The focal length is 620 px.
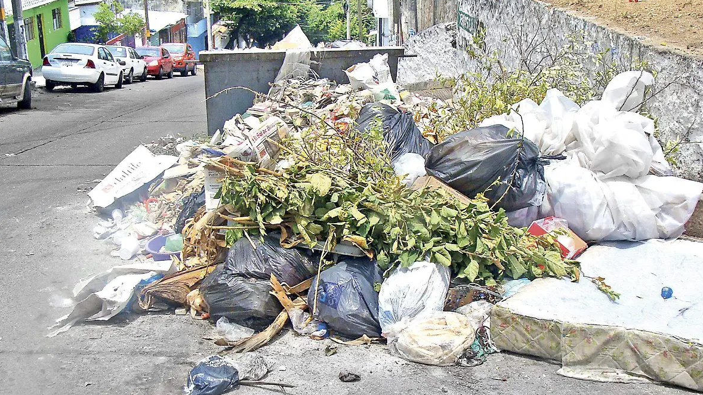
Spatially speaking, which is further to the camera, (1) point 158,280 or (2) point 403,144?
(2) point 403,144

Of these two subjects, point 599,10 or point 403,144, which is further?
point 599,10

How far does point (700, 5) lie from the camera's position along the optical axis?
6.77m

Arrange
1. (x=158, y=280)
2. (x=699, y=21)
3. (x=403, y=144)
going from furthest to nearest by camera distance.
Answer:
(x=699, y=21) → (x=403, y=144) → (x=158, y=280)

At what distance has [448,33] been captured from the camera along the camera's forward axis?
1125 cm

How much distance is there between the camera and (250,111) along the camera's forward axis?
6017 millimetres

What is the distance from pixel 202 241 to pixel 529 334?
2.17 m

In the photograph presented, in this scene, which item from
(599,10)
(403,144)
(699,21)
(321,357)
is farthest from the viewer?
(599,10)

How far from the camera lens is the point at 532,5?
756 centimetres

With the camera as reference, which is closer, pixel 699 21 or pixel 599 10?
pixel 699 21

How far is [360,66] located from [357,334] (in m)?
3.90

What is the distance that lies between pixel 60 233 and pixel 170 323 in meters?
2.09

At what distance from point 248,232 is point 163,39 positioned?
150 feet

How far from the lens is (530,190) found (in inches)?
165

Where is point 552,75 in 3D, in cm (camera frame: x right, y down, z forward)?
(175, -106, 543)

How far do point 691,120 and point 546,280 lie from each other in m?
1.82

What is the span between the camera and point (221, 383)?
307 centimetres

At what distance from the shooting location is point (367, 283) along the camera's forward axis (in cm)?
372

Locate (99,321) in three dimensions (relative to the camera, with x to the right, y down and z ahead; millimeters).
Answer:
(-1538, 759, 3812)

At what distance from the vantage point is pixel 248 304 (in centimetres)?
366

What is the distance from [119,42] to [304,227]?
36.8m

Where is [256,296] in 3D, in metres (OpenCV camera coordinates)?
(-0.56, 0.58, 3.68)

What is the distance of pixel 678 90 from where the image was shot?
4634 millimetres
